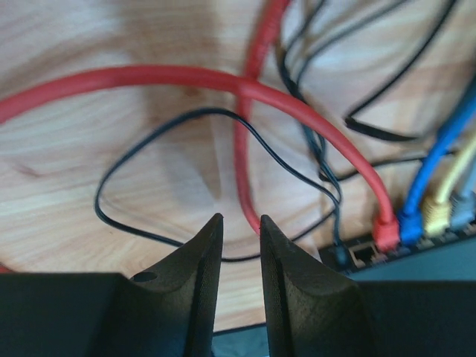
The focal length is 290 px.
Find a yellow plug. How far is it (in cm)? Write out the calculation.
Pixel: (436, 213)
Endpoints: (422, 216), (450, 216)
Apparent span = 450 - 422 = 28 px
Real span: about 1.6 cm
Distance = focal length * real span / apparent span = 290 * 1.6 / 28 = 16.6 cm
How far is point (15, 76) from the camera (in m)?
0.093
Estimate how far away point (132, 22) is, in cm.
8.6
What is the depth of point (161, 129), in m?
0.115
